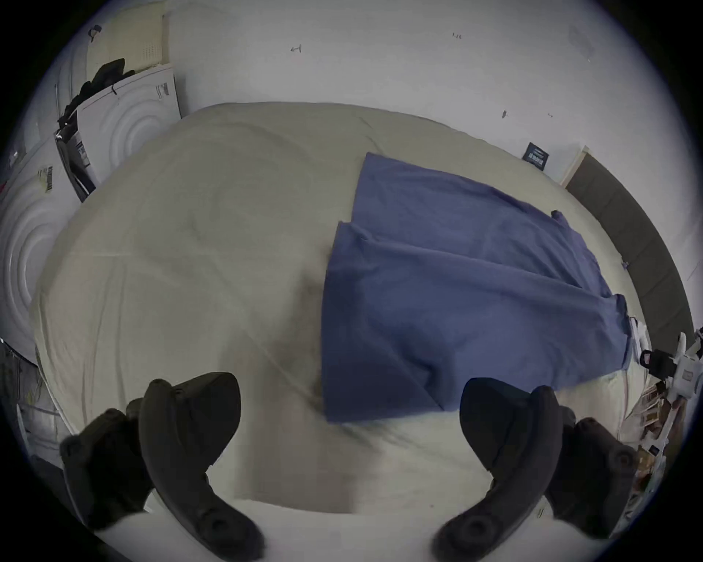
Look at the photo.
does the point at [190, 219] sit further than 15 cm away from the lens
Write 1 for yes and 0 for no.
1
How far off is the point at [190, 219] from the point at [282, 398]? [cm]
22.2 cm
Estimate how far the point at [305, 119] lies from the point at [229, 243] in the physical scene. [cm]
46.1 cm
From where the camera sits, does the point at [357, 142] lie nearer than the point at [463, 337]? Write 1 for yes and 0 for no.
0
